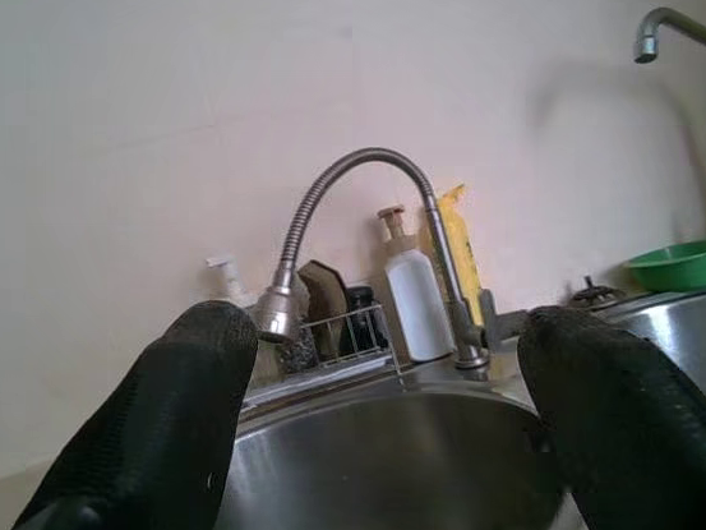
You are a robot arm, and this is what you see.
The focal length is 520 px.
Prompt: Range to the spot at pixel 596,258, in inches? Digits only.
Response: 28.4

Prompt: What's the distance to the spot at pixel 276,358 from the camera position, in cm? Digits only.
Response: 61.0

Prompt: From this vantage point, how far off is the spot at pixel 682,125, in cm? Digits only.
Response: 77.3

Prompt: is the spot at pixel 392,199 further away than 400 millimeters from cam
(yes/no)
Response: Yes

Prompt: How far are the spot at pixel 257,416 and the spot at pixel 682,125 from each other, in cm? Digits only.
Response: 73.4

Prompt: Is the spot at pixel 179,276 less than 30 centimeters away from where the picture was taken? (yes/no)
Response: No

